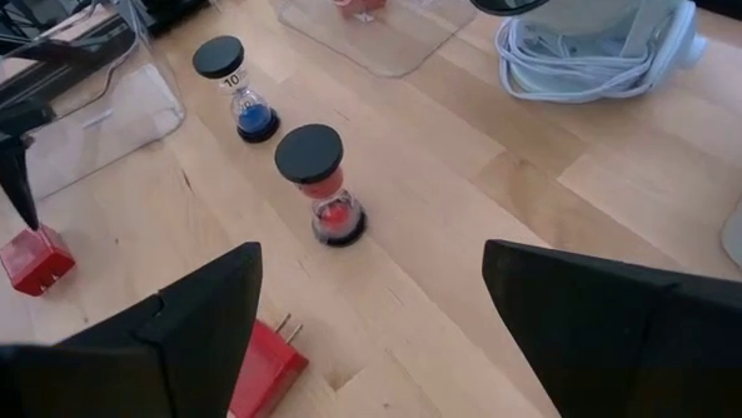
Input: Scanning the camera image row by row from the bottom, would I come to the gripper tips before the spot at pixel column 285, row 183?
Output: yes
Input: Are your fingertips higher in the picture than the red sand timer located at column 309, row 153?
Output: no
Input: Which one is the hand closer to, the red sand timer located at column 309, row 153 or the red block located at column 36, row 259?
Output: red sand timer
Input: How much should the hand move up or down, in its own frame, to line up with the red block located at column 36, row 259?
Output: 134 mm down
